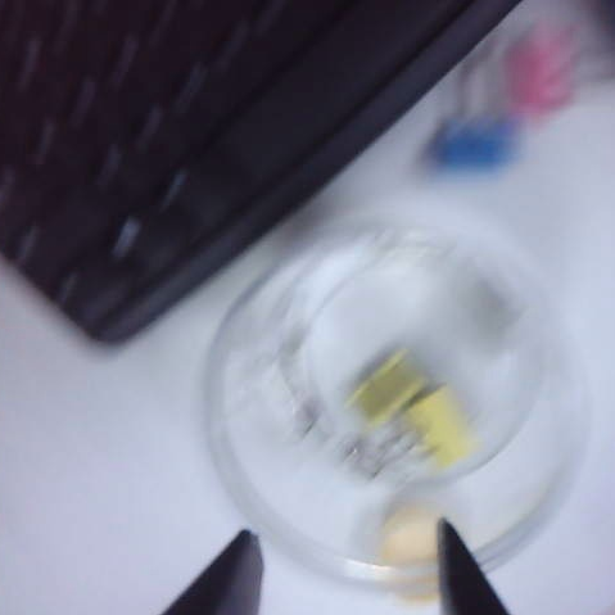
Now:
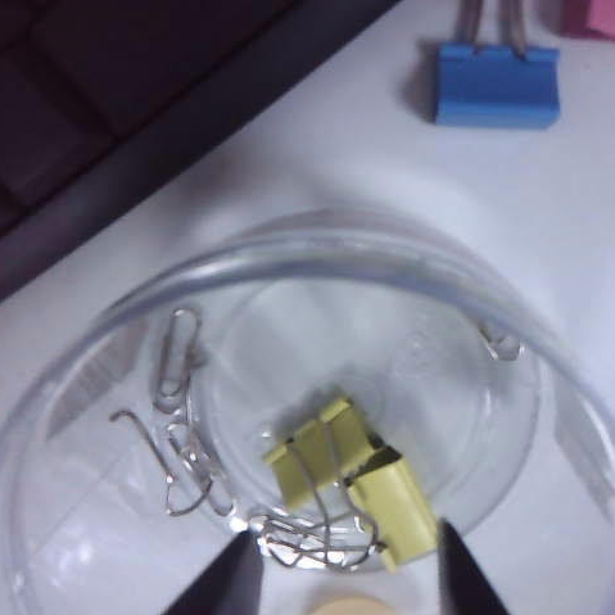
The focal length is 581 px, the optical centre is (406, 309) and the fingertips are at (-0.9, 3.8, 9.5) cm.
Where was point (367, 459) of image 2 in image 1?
[423, 386]
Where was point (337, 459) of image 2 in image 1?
[402, 387]
